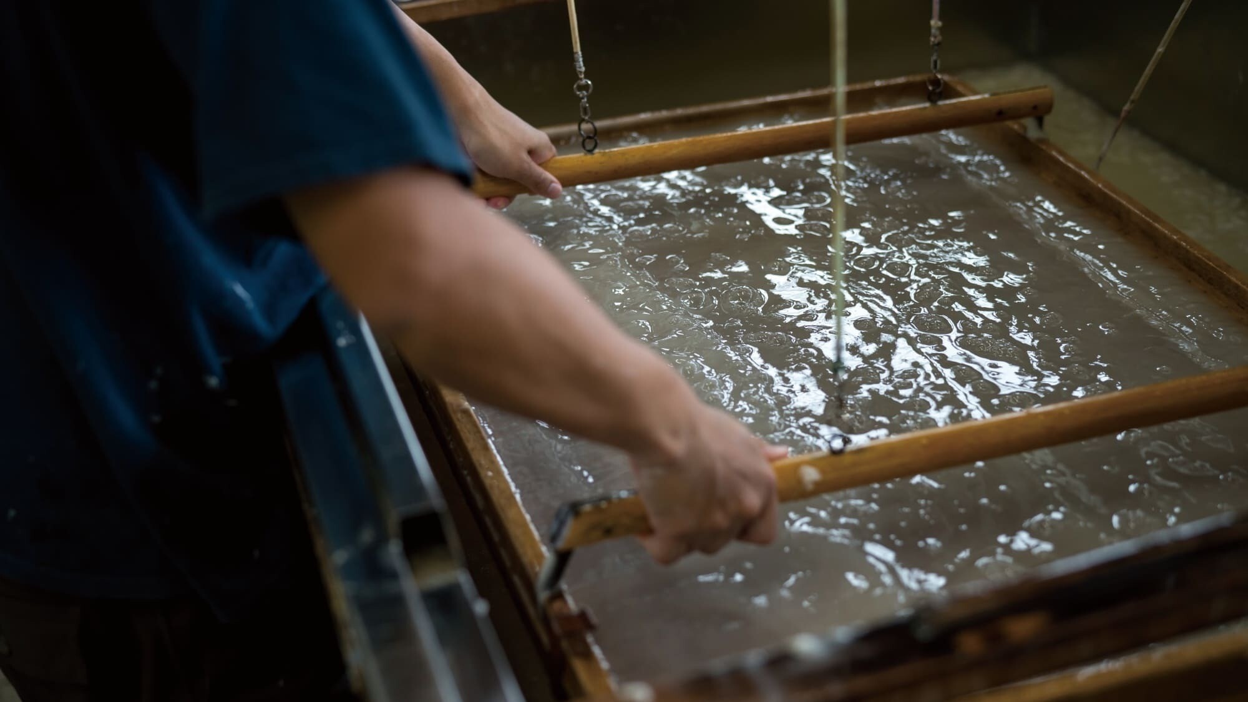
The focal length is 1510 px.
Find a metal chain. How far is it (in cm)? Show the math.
Position in the image: (584, 107)
Endpoints: (578, 52), (590, 153)
Size in the image = sqrt((590 - 578)^2 + (153 - 52)^2) = 102 px
Real size ≈ 12.9 cm
Distance from the camera = focal length * real size / size in the image = 1510 * 12.9 / 102 = 191.0 cm
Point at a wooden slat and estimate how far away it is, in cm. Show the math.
Position in the image: (777, 138)
Endpoints: (473, 188), (1052, 98)
Size in the image = sqrt((1052 - 473)^2 + (188 - 98)^2) = 586 px
Real size ≈ 70.4 cm
Distance from the camera = focal length * real size / size in the image = 1510 * 70.4 / 586 = 181.4 cm
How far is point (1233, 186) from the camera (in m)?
2.083
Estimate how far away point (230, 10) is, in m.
0.940
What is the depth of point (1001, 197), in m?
1.834
